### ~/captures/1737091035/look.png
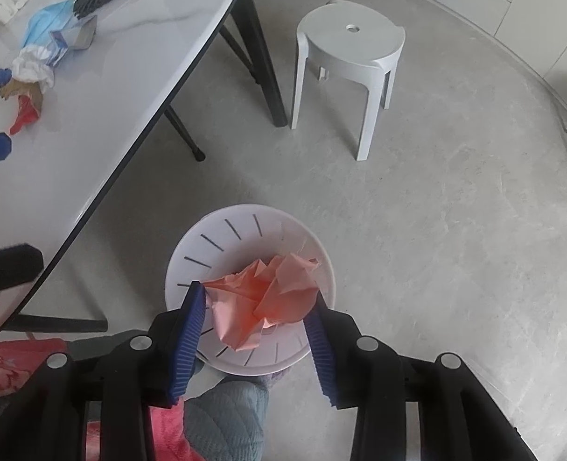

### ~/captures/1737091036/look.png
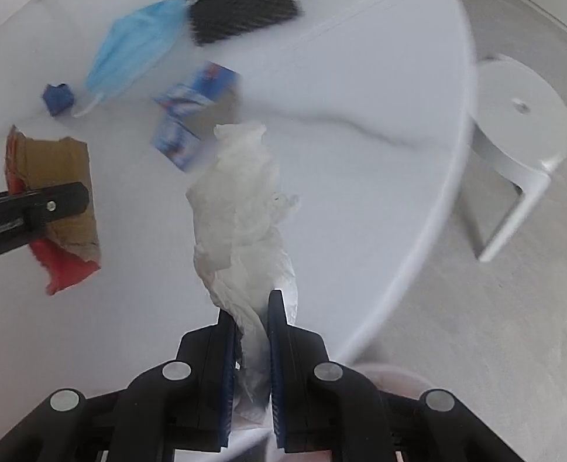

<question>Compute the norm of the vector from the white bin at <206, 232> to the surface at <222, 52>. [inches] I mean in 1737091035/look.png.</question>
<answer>43.3 inches</answer>
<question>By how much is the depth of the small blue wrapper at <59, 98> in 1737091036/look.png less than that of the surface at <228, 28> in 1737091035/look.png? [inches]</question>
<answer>28.5 inches</answer>
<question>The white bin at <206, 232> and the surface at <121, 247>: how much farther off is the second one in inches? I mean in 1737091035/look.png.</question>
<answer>21.0 inches</answer>
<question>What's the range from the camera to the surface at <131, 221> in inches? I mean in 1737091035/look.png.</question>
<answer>39.3 inches</answer>
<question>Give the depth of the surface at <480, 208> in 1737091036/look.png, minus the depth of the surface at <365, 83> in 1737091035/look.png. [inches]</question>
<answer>13.3 inches</answer>
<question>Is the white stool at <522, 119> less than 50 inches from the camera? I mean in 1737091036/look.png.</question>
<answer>yes</answer>
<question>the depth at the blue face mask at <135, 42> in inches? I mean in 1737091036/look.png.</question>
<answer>12.0 inches</answer>
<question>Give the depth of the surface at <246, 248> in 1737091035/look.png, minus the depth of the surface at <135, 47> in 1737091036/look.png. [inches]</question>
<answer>10.2 inches</answer>
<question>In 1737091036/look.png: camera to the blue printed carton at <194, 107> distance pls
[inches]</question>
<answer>10.0 inches</answer>
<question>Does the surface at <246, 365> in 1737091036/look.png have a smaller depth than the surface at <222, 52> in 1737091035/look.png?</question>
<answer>yes</answer>
